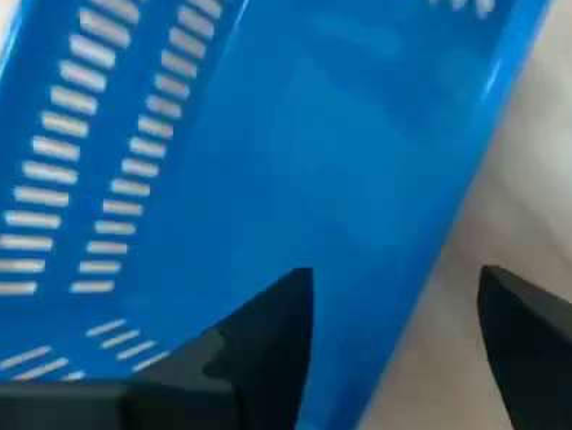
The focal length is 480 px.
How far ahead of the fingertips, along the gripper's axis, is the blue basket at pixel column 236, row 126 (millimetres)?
55 mm

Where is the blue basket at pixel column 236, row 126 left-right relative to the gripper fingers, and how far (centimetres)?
4.8 cm to the left

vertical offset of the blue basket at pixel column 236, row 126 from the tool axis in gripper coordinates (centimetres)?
2.7 cm up

